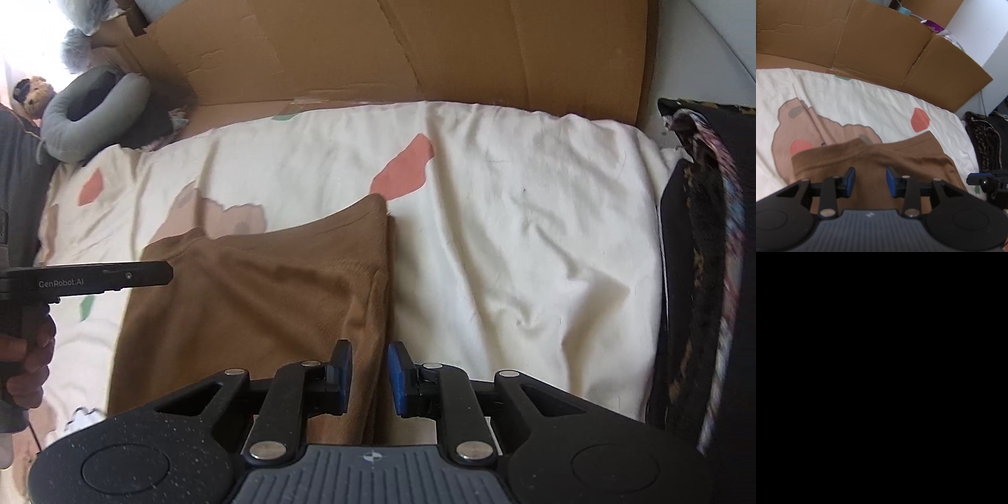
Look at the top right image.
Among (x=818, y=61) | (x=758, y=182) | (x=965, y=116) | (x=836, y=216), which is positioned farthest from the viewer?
(x=965, y=116)

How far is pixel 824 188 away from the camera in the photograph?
0.076 meters

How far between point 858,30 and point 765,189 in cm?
37.0

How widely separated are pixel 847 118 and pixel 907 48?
0.238m

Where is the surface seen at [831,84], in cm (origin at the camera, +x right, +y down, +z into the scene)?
(-10.9, -9.3, 29.0)

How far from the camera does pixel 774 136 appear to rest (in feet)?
0.547

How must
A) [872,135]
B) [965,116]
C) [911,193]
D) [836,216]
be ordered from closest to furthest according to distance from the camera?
1. [836,216]
2. [911,193]
3. [872,135]
4. [965,116]

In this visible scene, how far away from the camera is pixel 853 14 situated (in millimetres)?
259

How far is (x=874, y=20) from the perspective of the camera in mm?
271

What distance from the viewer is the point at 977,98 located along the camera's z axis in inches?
16.60

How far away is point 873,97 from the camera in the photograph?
12.92 inches

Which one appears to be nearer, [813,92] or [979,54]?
[813,92]

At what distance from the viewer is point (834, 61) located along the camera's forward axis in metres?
0.348

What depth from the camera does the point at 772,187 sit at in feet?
0.418

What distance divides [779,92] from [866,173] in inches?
8.70

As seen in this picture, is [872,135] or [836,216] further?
[872,135]

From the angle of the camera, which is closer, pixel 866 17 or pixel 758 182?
pixel 758 182

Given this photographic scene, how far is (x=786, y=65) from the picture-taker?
299mm

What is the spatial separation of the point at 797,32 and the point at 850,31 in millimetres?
148

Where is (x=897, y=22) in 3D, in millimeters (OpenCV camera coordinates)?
(41, -247, 274)

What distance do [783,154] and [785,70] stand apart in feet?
0.712

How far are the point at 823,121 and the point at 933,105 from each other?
12.78 inches

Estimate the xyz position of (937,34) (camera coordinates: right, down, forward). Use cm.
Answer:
(13.7, -21.8, 27.0)
